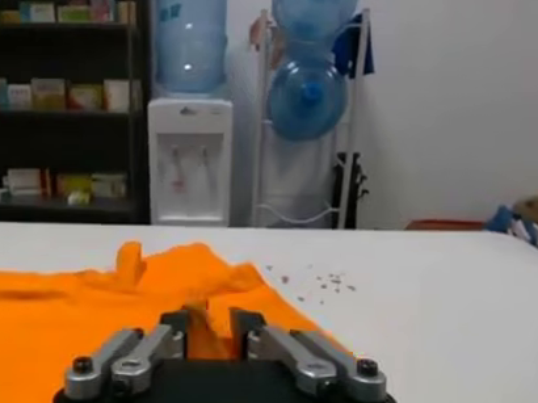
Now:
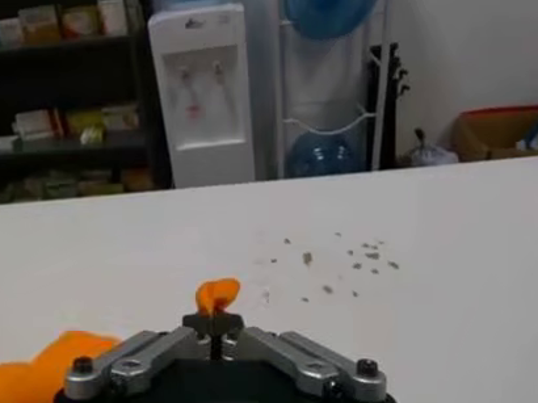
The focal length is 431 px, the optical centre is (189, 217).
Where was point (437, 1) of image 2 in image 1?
[393, 124]
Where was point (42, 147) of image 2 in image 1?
[29, 202]
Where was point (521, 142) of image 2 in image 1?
hidden
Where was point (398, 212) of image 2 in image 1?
[356, 257]
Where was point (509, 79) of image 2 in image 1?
[452, 196]
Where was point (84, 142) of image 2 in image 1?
[71, 202]
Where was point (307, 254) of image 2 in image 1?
[285, 277]
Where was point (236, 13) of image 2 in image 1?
[226, 108]
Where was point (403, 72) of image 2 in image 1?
[363, 178]
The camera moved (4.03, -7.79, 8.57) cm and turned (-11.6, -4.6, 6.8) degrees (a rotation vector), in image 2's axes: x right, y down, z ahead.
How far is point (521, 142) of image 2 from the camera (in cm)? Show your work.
In image 1: hidden, so can't triangulate
Depth ≈ 166.8 cm
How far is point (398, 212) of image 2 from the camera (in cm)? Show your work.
In image 1: (356, 257)
Lens distortion: small
With the camera's turn undone = (356, 257) rotated by (11.6, 4.6, -6.8) degrees = (397, 146)
Parallax in y = 146 − 212 = -66 px
Pixels from centre = 146 − 217 = -71 px
Depth = (focal length × move down − pixels from centre × move ahead) ÷ parallax = (431 × (-7.79) − (-71) × 8.57) ÷ (-66) = (-3357.49 − (-608.47)) ÷ (-66) = -2749.02 ÷ (-66) = 41.7 cm
